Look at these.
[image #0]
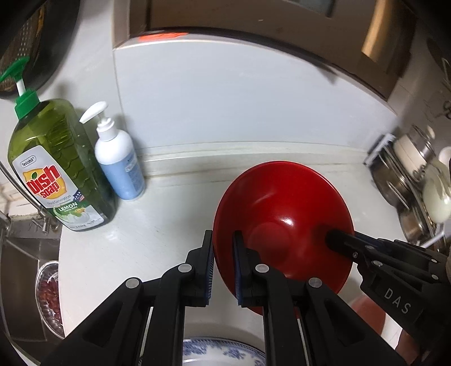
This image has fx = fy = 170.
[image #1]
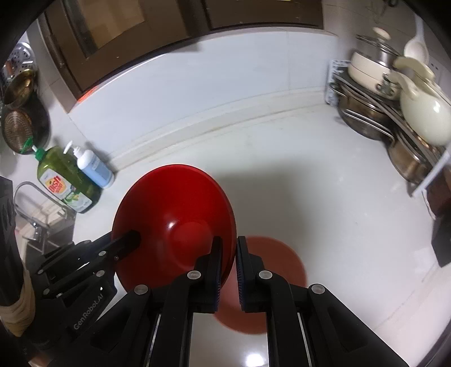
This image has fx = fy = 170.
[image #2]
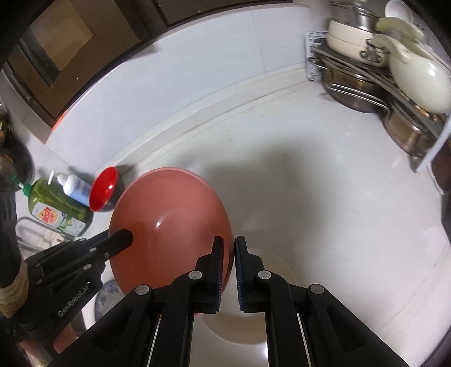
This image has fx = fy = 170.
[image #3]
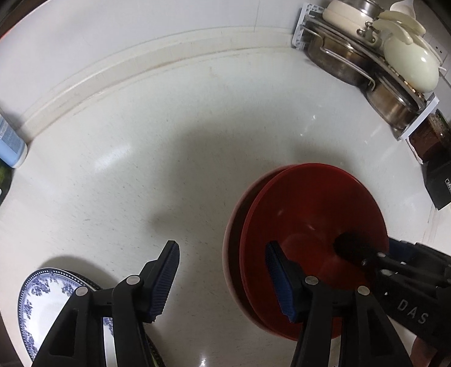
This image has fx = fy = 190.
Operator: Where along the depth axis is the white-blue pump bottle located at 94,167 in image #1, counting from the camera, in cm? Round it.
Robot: 33 centimetres
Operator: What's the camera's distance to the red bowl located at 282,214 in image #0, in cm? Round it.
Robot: 14 centimetres
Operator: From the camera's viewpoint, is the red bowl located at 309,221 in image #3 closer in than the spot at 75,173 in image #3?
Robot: Yes
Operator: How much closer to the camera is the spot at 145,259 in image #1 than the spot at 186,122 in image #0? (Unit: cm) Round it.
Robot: 11 centimetres
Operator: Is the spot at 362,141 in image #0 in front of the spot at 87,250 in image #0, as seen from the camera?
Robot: No
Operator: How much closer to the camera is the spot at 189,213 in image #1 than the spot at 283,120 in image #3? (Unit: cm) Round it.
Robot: 9 centimetres
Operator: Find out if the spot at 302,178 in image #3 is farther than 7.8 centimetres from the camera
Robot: Yes
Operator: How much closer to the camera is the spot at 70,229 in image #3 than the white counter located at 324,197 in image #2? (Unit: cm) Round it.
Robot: 8 centimetres
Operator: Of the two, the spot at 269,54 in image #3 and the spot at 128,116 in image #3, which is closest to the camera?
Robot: The spot at 128,116 in image #3
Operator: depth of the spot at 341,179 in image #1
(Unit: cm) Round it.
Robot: 28 centimetres
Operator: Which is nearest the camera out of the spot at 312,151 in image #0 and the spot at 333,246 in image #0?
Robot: The spot at 333,246 in image #0
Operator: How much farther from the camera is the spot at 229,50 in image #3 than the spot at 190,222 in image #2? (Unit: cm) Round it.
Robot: 18 centimetres
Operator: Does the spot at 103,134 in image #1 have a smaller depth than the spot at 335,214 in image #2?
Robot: No
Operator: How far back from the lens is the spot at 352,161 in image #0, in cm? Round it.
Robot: 42 centimetres
